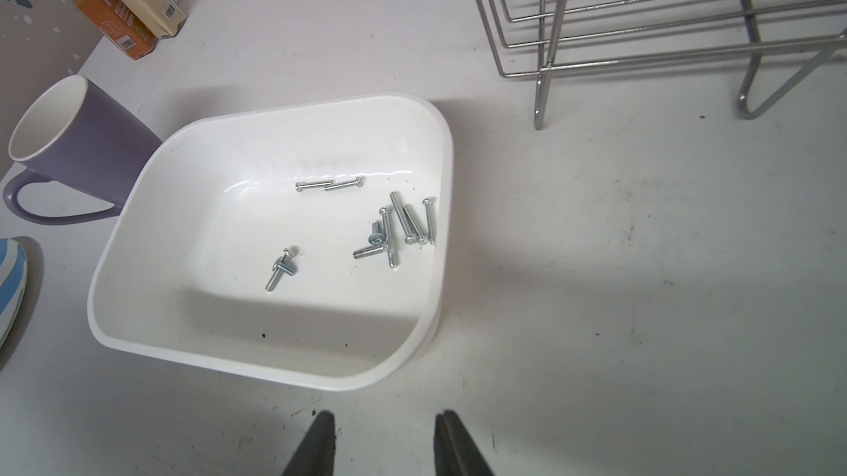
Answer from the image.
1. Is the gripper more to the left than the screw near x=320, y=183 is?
no
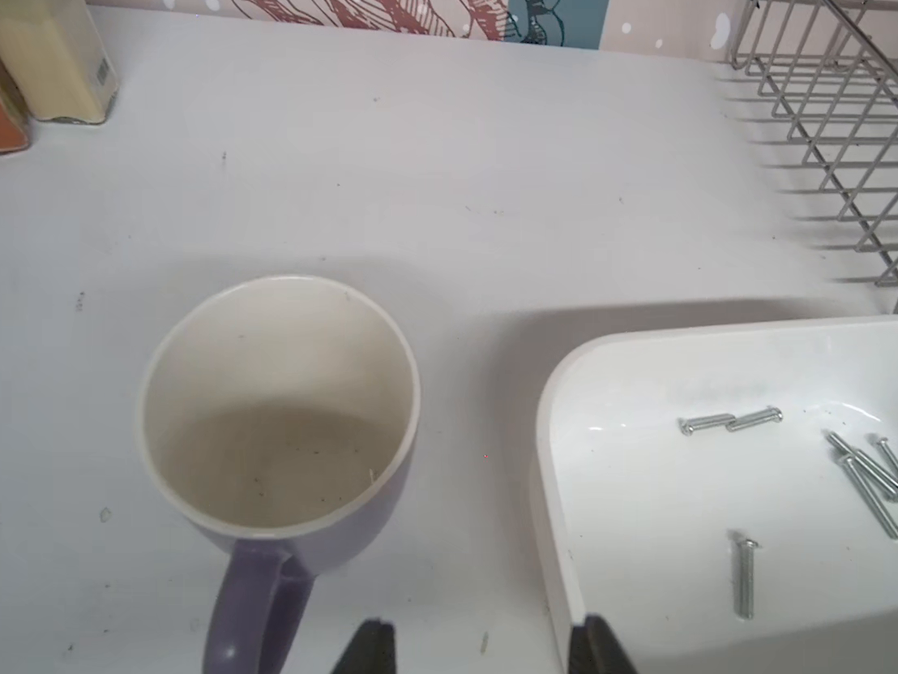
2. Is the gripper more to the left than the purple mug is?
no
